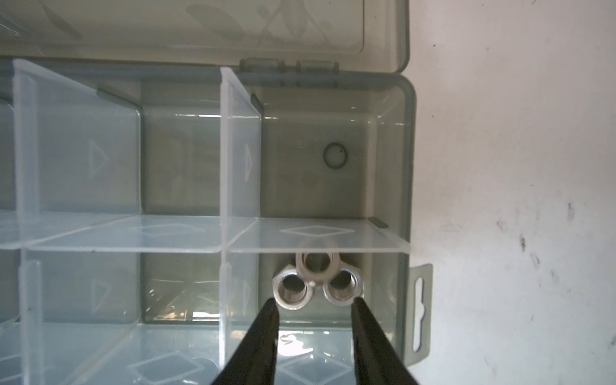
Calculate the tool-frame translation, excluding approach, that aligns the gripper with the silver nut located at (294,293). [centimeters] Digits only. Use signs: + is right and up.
-1.1, -2.3
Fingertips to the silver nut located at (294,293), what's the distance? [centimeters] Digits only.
3.9
